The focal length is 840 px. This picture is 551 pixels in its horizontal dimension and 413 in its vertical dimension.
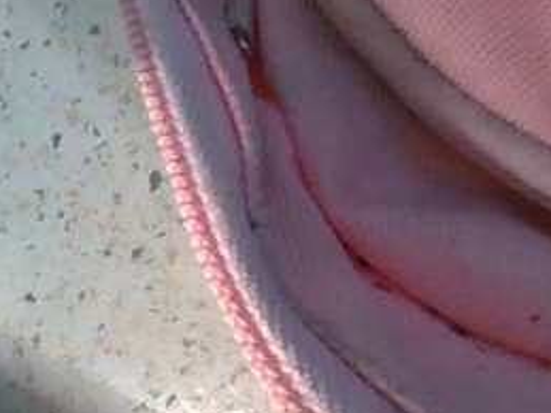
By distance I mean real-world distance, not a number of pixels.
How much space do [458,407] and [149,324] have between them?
115 millimetres

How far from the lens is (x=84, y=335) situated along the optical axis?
0.615ft

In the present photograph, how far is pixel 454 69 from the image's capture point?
0.09 metres

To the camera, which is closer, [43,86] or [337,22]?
[337,22]

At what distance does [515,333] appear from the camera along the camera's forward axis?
8.4 cm

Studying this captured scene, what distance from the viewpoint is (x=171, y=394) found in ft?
0.58

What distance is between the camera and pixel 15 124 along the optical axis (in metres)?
0.20

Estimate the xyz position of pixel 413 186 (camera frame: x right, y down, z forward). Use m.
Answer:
(0.016, -0.002, 0.095)

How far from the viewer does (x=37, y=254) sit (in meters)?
0.20

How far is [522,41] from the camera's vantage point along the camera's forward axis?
3.33 inches

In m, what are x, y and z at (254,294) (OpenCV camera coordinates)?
(-0.002, 0.009, 0.082)

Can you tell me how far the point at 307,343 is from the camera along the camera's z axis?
8.0 cm

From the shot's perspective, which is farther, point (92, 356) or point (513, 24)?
point (92, 356)

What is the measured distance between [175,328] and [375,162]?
0.09 metres

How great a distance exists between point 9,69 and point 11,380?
0.07 m

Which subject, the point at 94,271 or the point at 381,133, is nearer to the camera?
the point at 381,133

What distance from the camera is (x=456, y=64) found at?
9.0 centimetres

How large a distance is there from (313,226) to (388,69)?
21 mm

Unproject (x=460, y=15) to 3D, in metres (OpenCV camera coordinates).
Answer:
(0.020, -0.021, 0.089)

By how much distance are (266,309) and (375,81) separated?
34mm

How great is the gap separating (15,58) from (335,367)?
0.15 metres
